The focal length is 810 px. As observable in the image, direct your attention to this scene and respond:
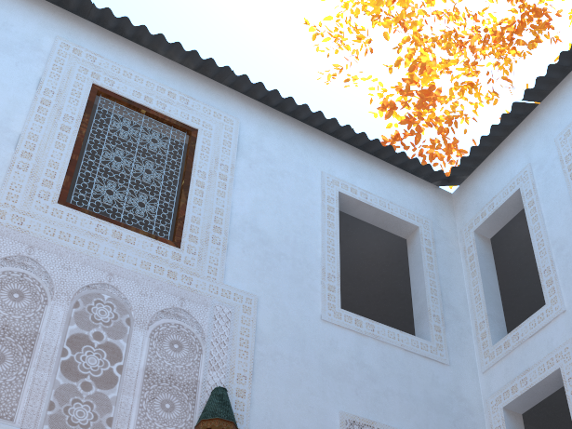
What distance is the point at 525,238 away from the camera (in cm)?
636

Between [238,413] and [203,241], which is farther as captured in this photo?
[203,241]

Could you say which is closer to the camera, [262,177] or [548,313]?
[548,313]

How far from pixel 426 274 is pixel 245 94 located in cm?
172

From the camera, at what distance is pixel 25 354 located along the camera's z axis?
351cm

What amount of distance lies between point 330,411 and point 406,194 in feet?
6.77

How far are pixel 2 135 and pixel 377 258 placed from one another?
3.26m

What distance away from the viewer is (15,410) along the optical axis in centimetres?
333

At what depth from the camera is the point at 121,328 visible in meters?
3.83

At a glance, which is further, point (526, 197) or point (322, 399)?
point (526, 197)

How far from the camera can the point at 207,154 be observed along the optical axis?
4916mm

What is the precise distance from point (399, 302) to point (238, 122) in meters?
2.52

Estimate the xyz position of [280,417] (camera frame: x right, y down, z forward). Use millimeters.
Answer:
(-29, 997, 3954)

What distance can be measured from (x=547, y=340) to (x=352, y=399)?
117 centimetres

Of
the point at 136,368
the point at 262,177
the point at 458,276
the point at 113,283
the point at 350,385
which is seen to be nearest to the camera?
the point at 136,368

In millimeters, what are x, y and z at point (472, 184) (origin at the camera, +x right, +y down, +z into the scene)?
(1346, -215, 5820)

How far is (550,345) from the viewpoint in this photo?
4.41 metres

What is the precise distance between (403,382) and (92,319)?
1778 millimetres

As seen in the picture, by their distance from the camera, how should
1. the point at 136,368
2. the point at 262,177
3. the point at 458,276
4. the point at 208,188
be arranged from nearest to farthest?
the point at 136,368, the point at 208,188, the point at 262,177, the point at 458,276

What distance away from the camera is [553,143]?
5116mm

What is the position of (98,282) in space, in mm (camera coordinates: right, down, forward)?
(-887, 327, 3939)

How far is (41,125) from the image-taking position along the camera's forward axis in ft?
14.4

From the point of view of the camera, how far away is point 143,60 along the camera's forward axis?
204 inches
